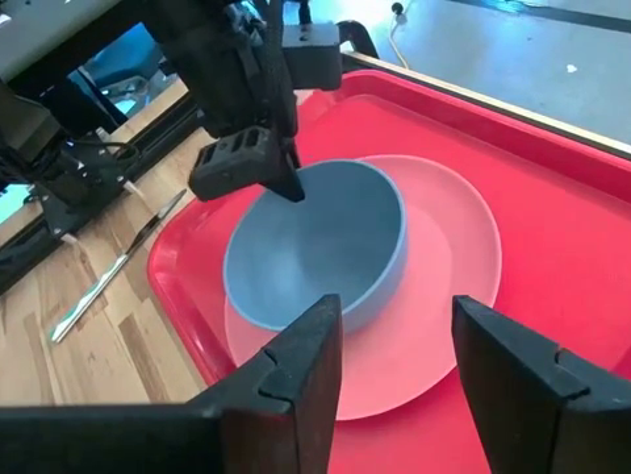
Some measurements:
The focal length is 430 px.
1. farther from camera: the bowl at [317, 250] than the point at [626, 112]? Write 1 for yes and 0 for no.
0
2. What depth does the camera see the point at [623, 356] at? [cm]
Somewhere near 25.2 centimeters.
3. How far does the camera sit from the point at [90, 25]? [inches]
Somewhere near 29.5 inches.
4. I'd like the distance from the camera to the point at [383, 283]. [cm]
27.9 centimeters, roughly.
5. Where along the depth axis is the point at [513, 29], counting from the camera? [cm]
That's 181.6 centimeters.
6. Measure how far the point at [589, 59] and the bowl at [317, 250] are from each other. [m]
approx 1.686 meters
